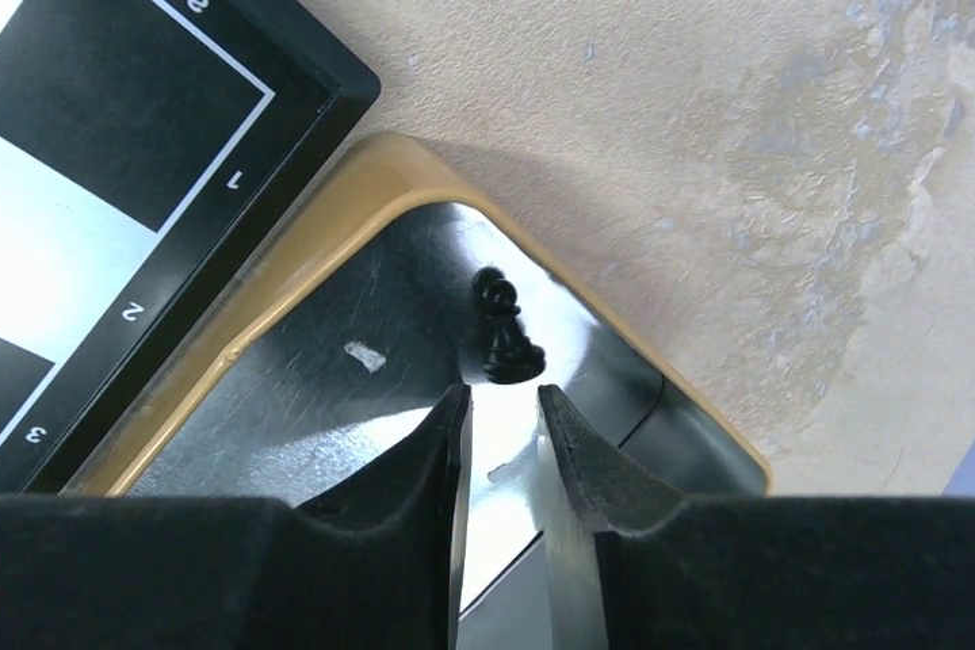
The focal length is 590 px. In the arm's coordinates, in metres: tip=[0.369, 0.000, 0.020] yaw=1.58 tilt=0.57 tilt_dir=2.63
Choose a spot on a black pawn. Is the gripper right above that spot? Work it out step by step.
Black pawn: pixel (513, 358)
Going straight down, the gripper lands at: (497, 383)
Gap right in the image ≈ 0.004 m
Gap up in the image ≈ 0.007 m
Image right, in the arm's axes = (cos(yaw), sin(yaw)) = (cos(1.58), sin(1.58)) = (-0.009, 1.000)
Image up, in the arm's axes = (-sin(yaw), cos(yaw)) = (-1.000, -0.009)
Move = gap right × image right + gap up × image up = 0.004 × (-0.009, 1.000) + 0.007 × (-1.000, -0.009) = (-0.007, 0.004) m
Goal = tip + move = (0.369, 0.000) + (-0.007, 0.004) = (0.362, 0.004) m
Length of the move = √((-0.007)² + 0.004²) = 0.008 m
Lined up (within 0.02 m)? 0.008 < 0.02, so yes
